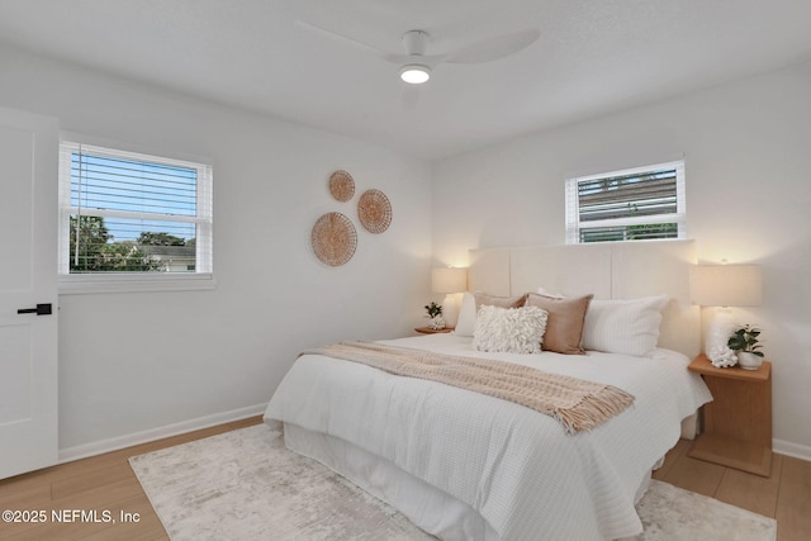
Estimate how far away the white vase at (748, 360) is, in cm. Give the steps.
Edges: (736, 356), (763, 360)
True size ≈ 17.2 cm
Size in the image = √((763 - 736)² + (360 - 356)²) = 27 px
Focal length ≈ 420 px
Depth = focal length × true size / size in the image = 420 × 17.2 / 27 = 267.6 cm
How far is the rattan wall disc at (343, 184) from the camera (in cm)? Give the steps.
Edges: (341, 169), (341, 202)
True size ≈ 32.6 cm
Size in the image = 202 - 169 = 33 px
Depth = focal length × true size / size in the image = 420 × 32.6 / 33 = 414.9 cm
